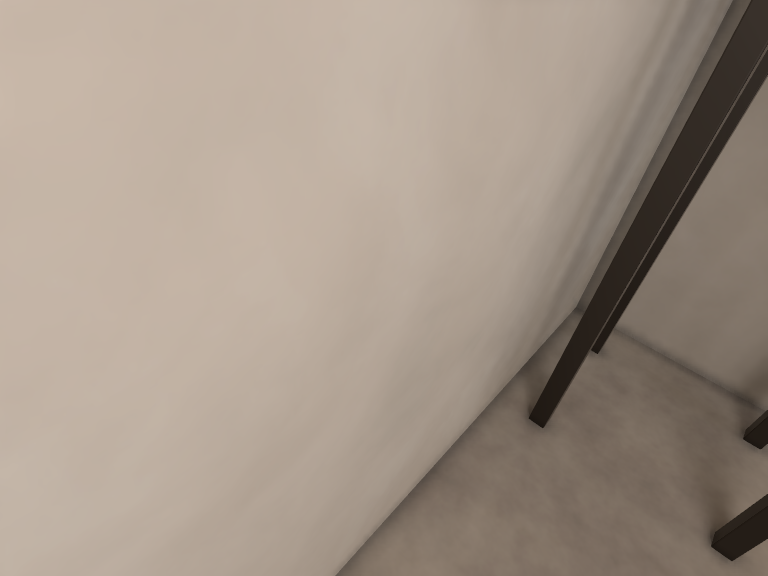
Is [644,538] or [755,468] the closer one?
[644,538]

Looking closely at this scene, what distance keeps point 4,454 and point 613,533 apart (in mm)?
1134

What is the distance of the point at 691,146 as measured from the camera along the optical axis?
0.71 metres

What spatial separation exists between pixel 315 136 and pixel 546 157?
422 mm

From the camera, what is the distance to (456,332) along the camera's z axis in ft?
2.28

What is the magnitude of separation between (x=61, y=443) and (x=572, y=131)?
65.0cm

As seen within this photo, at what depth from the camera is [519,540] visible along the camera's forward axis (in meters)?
0.98

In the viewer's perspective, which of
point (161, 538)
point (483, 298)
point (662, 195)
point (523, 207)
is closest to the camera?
point (161, 538)

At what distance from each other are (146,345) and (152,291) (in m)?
0.04

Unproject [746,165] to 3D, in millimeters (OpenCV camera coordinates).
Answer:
(866, -293, 1104)

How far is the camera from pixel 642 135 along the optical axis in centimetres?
99.3

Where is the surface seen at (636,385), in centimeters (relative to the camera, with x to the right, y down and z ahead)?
(73.2, 28.3, 134.1)

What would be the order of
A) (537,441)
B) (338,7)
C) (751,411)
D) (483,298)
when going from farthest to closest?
(751,411), (537,441), (483,298), (338,7)

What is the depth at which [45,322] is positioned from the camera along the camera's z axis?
211 mm

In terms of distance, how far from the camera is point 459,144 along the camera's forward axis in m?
0.42

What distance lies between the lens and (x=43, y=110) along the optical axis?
17.1cm

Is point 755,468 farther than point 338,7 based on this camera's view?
Yes

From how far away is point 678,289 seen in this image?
1333 millimetres

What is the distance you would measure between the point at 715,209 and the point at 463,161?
42.52 inches

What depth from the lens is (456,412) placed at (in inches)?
38.54

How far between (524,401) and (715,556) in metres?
0.50

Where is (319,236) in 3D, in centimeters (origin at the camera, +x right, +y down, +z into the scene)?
(-4.6, -3.7, 33.1)
